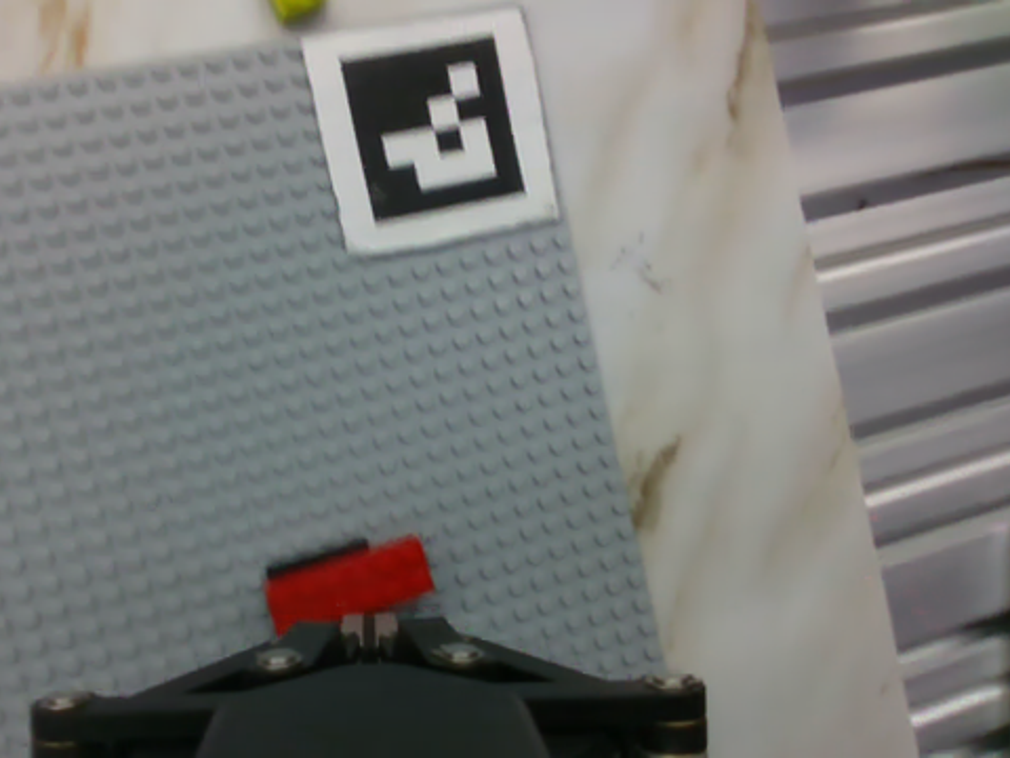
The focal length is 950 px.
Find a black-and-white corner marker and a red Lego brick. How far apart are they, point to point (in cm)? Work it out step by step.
Black-and-white corner marker: pixel (426, 87), depth ≈ 29.5 cm
Red Lego brick: pixel (369, 580), depth ≈ 28.1 cm
Offset in the image plane ≈ 15.1 cm
Depth offset = 29.5 - 28.1 = 1.4 cm
Distance = √(offset in the image plane² + depth offset²) = √(15.1² + 1.4²) = 15.2 cm
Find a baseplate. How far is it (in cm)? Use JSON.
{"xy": [78, 392], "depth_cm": 27.7}
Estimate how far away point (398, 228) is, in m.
0.295
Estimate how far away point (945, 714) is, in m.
0.344
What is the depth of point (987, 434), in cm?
34.7
